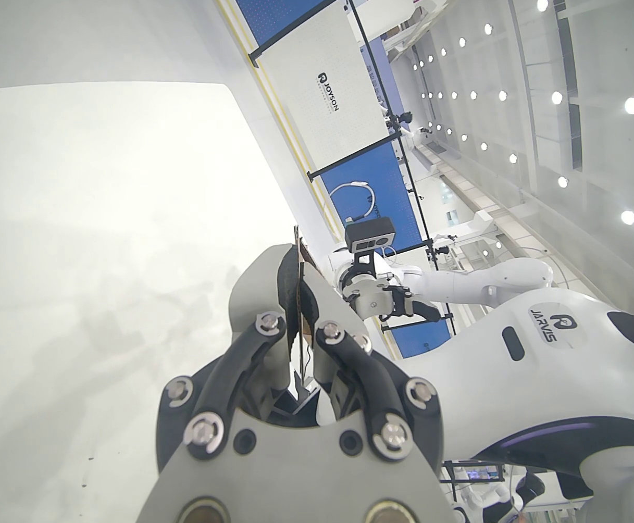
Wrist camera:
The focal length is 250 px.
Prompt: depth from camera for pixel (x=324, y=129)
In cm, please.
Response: 294.9 centimetres

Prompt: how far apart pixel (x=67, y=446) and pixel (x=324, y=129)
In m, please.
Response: 3.269 metres

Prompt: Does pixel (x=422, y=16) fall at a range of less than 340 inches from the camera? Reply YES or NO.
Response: YES

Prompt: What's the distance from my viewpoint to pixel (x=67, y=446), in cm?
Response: 18.3 centimetres

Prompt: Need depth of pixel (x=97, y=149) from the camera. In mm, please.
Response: 298 millimetres

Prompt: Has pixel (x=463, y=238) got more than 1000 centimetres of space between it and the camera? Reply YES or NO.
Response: NO

